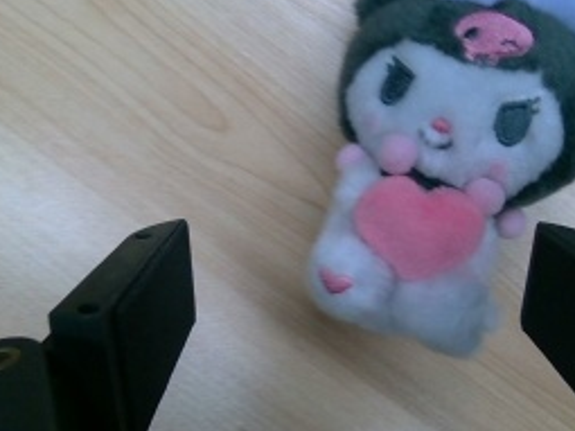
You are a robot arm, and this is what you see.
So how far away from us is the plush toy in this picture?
The camera's distance to the plush toy comes out to 12.2 centimeters.
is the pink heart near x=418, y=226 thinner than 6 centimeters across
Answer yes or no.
yes
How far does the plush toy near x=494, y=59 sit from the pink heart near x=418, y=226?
The distance of the pink heart near x=418, y=226 from the plush toy near x=494, y=59 is about 4.6 centimeters.
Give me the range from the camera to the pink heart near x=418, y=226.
From the viewpoint of this photo, the pink heart near x=418, y=226 is 11.8 centimeters away.
